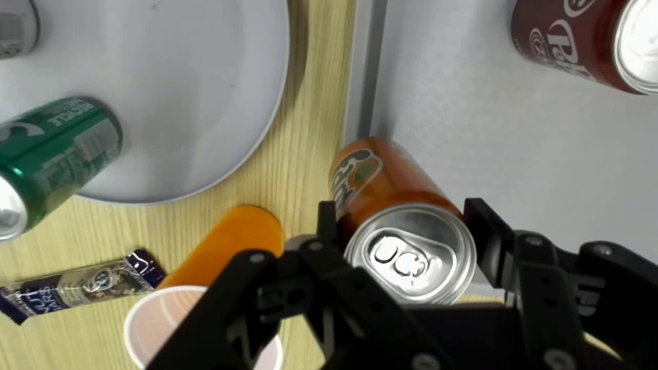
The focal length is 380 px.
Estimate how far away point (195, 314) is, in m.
0.090
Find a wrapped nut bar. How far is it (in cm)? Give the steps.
Location: (93, 283)
Endpoints: (76, 268), (85, 304)
Size in the image = sqrt((85 - 76)**2 + (304 - 268)**2) = 37 px
Real size ~ 3.3 cm
Distance from the camera = focal length * real size / size in the image = 380 * 3.3 / 37 = 33.9 cm
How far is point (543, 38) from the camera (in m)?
0.207
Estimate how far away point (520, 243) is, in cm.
12.0
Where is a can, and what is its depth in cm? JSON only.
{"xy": [390, 175], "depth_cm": 16.4}
